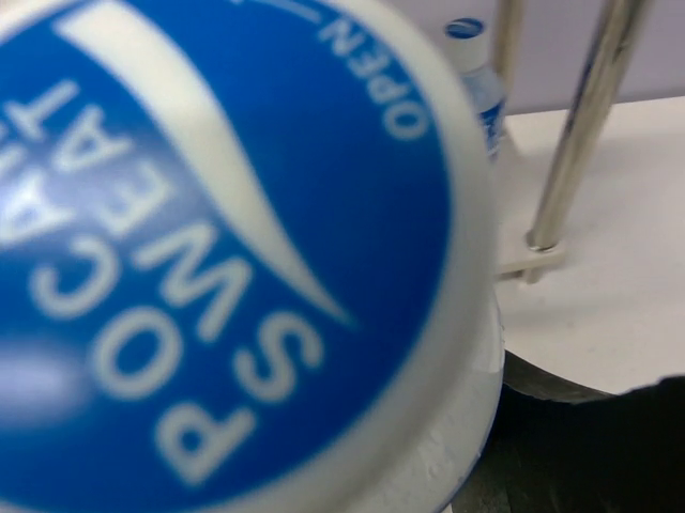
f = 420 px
spatial distance the surface at (584, 20) to the shelf leg at (583, 140) (inches):
12
farthest of the shelf leg at (583, 140) and the surface at (584, 20):
surface at (584, 20)
the surface at (628, 110) z-depth (inches):
23
larger camera distance the surface at (474, 55) or the surface at (635, 227):
surface at (635, 227)
the surface at (590, 27) camera depth (inches):
20
the surface at (629, 261) range from camera (inches):
18
the surface at (585, 229) depth (from camera) (inches):
19
